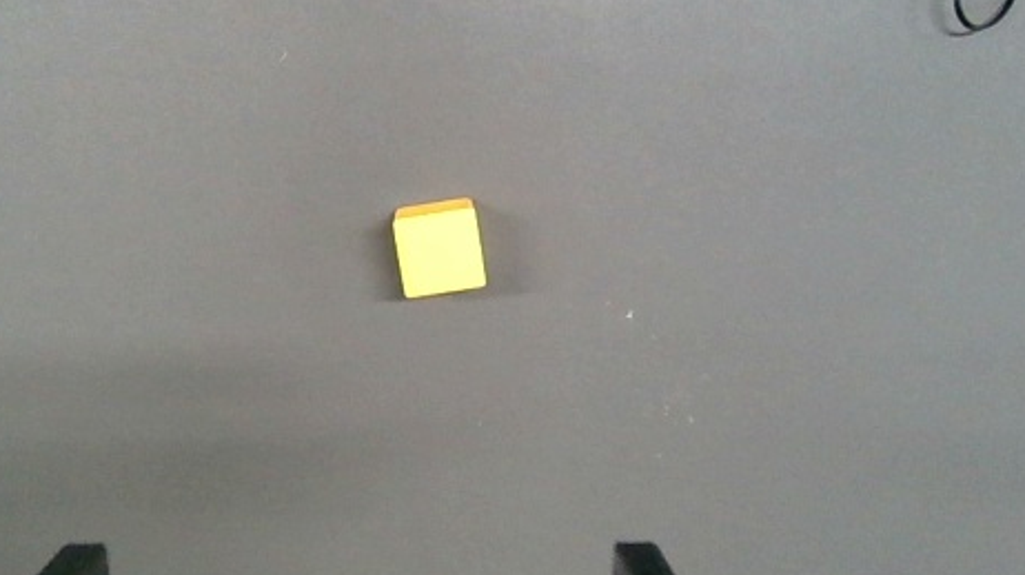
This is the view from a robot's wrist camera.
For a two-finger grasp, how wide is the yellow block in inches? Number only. 1.9
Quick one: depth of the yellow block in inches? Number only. 20.4
